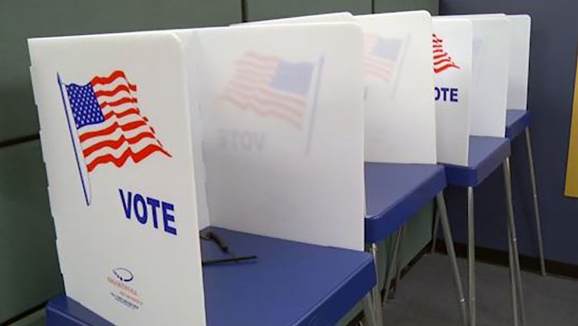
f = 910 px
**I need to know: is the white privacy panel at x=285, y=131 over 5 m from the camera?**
no

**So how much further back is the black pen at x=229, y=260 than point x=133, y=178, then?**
The depth gap between point x=133, y=178 and the farther black pen at x=229, y=260 is 0.38 m.

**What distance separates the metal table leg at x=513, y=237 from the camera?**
Seen from the camera, the metal table leg at x=513, y=237 lies at a depth of 3.19 m.

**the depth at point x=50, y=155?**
From where the picture was taken, point x=50, y=155 is about 1.74 m away.

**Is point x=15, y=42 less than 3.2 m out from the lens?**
yes

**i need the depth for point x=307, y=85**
Measured from the camera, point x=307, y=85 is 1.90 m away.

